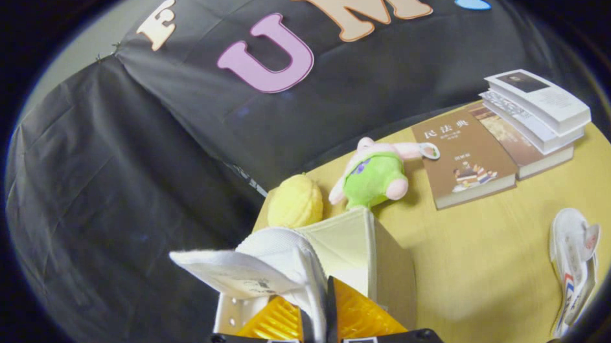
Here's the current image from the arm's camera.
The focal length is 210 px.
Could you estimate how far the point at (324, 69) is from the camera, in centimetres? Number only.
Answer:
62.5
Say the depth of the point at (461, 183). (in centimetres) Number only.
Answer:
28.5
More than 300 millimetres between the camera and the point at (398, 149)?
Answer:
Yes
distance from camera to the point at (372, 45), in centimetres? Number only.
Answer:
52.9
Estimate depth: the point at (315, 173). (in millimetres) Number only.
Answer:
712
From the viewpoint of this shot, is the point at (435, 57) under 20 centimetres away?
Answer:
No
